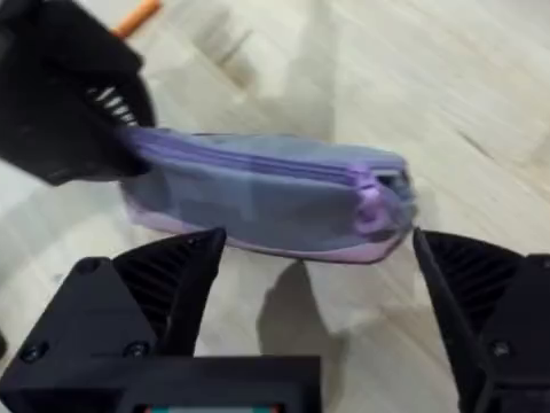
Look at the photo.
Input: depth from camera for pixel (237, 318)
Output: 32.6 centimeters
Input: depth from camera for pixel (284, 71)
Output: 36.0 centimeters
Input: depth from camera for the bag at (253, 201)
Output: 26.2 centimeters
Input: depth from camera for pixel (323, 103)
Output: 34.3 centimeters
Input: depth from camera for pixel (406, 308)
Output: 29.2 centimeters
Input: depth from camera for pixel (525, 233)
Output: 27.9 centimeters
